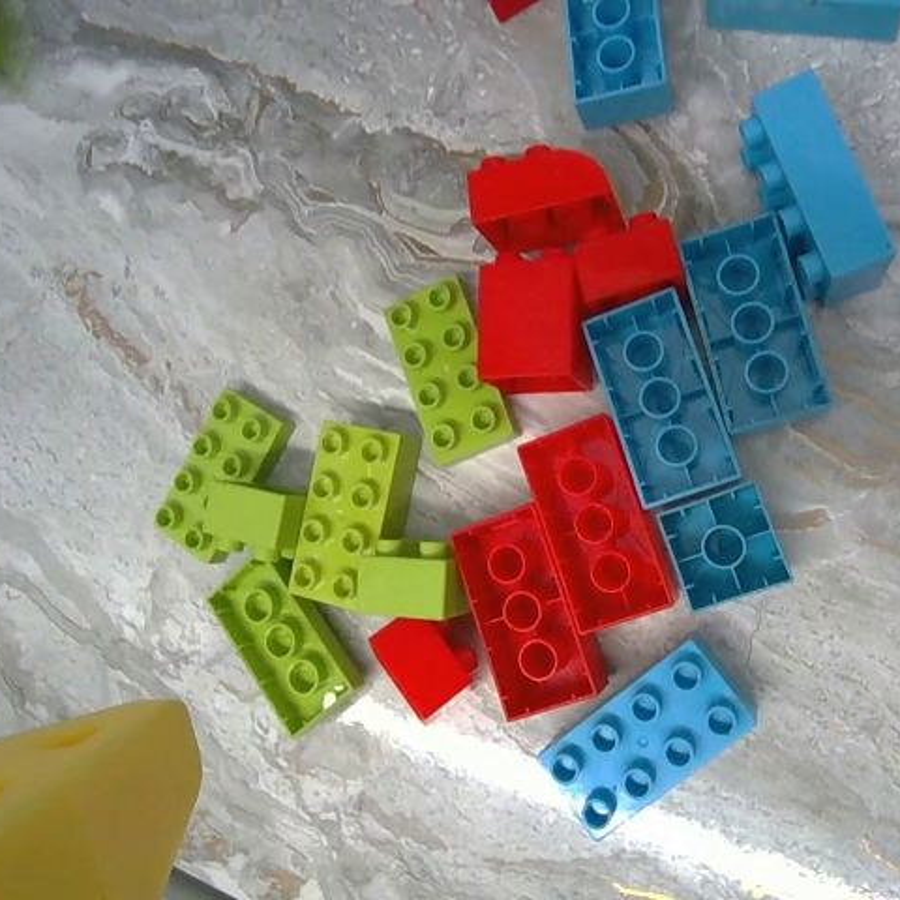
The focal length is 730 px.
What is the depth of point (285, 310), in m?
0.296
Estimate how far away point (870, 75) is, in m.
0.243
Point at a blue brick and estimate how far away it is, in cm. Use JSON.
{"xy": [666, 417], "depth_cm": 22.8}
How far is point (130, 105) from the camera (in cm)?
32.7
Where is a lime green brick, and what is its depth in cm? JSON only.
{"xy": [362, 477], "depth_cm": 25.8}
